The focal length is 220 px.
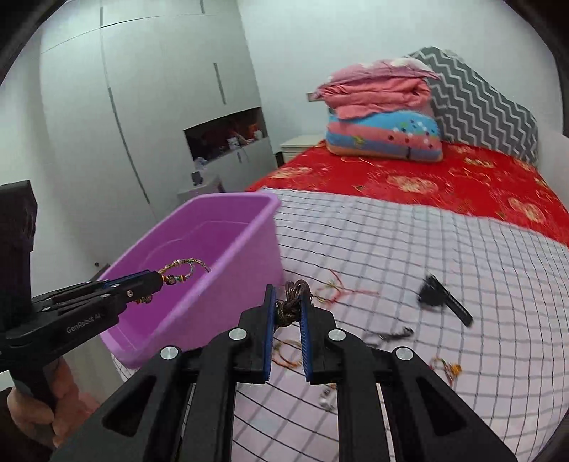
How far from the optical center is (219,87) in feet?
5.246

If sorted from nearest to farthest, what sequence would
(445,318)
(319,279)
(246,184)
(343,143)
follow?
(445,318) → (319,279) → (343,143) → (246,184)

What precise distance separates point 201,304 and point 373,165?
1.009 m

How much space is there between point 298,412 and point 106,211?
163.6 cm

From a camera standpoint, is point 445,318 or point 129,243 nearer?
point 445,318

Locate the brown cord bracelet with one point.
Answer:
(292, 302)

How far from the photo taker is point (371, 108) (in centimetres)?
87.9

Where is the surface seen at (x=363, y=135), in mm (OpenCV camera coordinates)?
(387, -534, 950)

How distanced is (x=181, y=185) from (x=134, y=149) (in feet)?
1.706

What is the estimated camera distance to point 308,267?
19.29 inches

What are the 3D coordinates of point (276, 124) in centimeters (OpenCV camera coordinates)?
(-10.4, -131.3, 217.5)

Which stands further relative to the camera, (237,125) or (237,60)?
(237,125)

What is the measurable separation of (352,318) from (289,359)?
0.134 metres

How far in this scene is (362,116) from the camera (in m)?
0.911

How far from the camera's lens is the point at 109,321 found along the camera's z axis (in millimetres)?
91

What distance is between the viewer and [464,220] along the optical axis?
0.511 meters

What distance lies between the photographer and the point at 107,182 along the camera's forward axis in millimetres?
1099

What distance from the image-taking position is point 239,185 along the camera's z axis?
214.4cm
